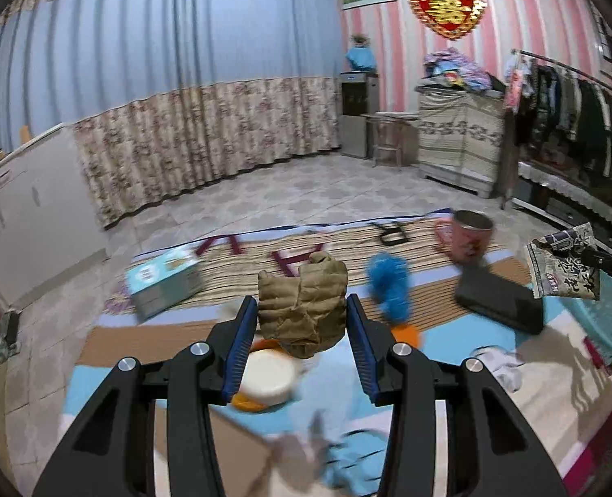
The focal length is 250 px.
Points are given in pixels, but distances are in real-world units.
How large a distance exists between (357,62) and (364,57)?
4.67 inches

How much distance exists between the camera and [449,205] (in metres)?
1.633

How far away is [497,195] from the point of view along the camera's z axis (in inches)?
70.48

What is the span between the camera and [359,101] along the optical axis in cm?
244.1

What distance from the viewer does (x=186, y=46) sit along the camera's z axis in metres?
1.437

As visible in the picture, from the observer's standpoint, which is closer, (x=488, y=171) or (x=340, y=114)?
(x=488, y=171)

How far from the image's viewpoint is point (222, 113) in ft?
6.544

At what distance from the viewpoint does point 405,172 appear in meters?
2.293

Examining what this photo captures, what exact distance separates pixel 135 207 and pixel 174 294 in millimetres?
2035

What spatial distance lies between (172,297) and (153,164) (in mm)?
2010

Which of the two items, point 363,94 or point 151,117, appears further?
point 363,94

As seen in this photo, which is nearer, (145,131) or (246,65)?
(145,131)

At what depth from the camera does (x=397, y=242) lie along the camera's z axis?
1.362 feet

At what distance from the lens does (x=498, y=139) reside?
4.671 ft

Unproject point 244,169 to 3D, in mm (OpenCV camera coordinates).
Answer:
(-631, -808, 2427)

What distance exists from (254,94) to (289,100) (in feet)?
1.420

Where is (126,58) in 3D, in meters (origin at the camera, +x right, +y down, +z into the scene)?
(-1.424, -1.508, 1.163)

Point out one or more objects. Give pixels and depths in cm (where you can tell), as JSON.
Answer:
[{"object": "blue mesh puff", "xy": [389, 287]}, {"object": "teal box", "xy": [164, 281], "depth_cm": 29.3}, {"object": "black case", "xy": [499, 301], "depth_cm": 25.7}, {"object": "white round tub", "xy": [265, 378], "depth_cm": 20.6}, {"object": "pink mug", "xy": [467, 240], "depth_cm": 32.2}, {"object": "crumpled brown paper wad", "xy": [303, 307], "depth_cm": 10.7}]
